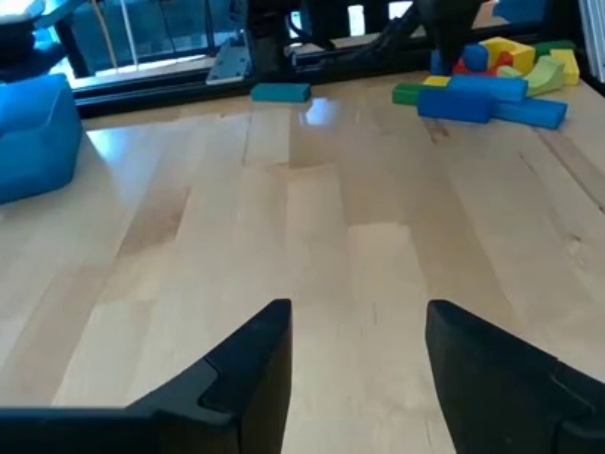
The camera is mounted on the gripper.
Q: Determine whether the surface at [175, 119] or the surface at [21, 181] is closer to the camera.
A: Between the surface at [175, 119] and the surface at [21, 181], the one closer to the camera is the surface at [21, 181].
Q: The surface at [570, 198] to the surface at [22, 14], how far? Measure in cm.
A: A straight line from the surface at [570, 198] to the surface at [22, 14] would be 188.5 cm long.
Q: what is distance of the surface at [11, 252] to the camera
Measure in cm.
A: In camera coordinates, the surface at [11, 252] has a depth of 41.5 cm.
Q: how far is it the surface at [175, 119] to the surface at [21, 181]
Measure in cm.
A: The surface at [21, 181] lies at a distance from the surface at [175, 119] of about 19.0 cm.
Q: Find the distance between the surface at [570, 198] and the camera. Measure in cm.
A: The depth of the surface at [570, 198] is 36.4 cm.
